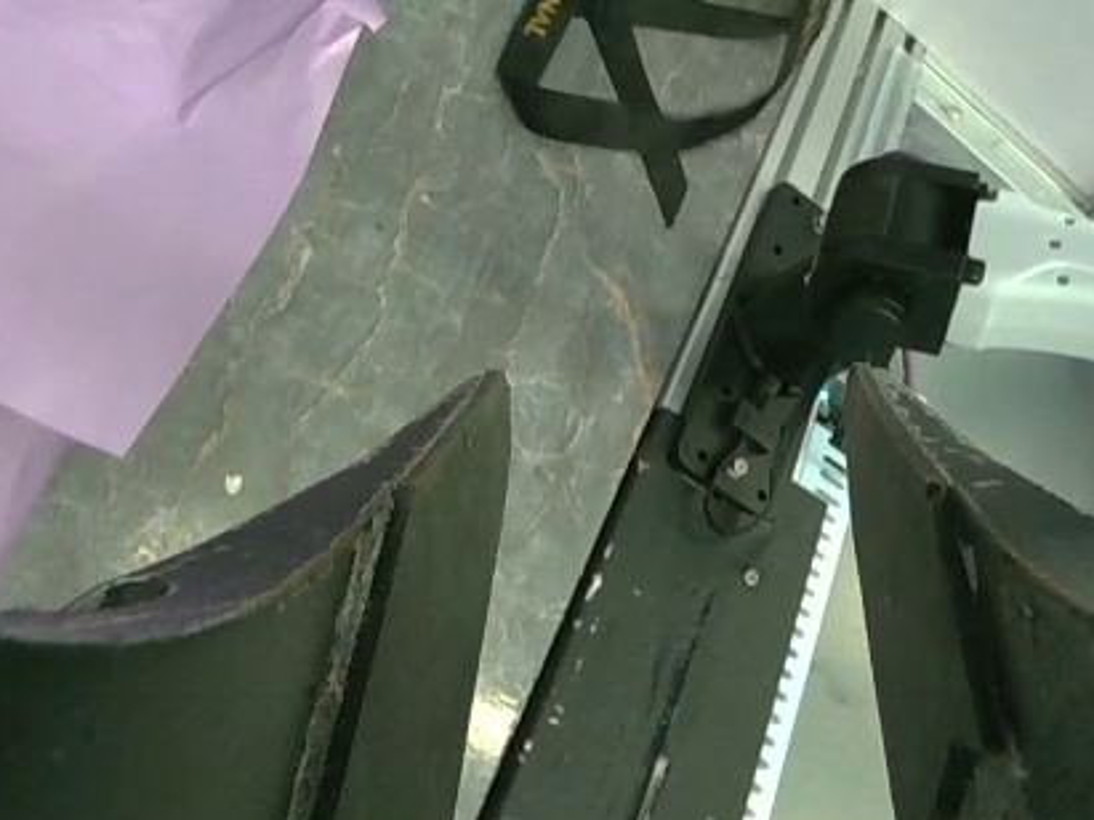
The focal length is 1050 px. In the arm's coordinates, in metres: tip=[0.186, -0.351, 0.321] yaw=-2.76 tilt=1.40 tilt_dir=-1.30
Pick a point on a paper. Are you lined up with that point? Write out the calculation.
Paper: pixel (94, 3)
Going straight down, the gripper lands at: (222, 642)
Error right in the image ≈ -0.098 m
Error up in the image ≈ 0.192 m
Image right, in the arm's axes = (cos(yaw), sin(yaw)) = (cos(-2.76), sin(-2.76)) = (-0.928, -0.372)
Image up, in the arm's axes = (-sin(yaw), cos(yaw)) = (0.372, -0.928)
Move = error right × image right + error up × image up = -0.098 × (-0.928, -0.372) + 0.192 × (0.372, -0.928) = (0.162, -0.142) m
Goal = tip + move = (0.186, -0.351) + (0.162, -0.142) = (0.348, -0.493) m
Distance to move = √(0.162² + (-0.142)²) = 0.215 m
Lined up (within 0.02 m)? 0.215 ≥ 0.02, so no
